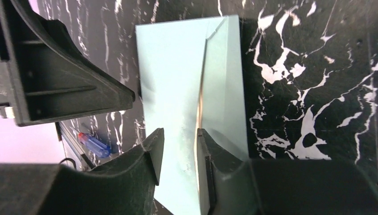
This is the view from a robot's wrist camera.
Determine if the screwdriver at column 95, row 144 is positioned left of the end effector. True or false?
True

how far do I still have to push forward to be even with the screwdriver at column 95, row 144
4 in

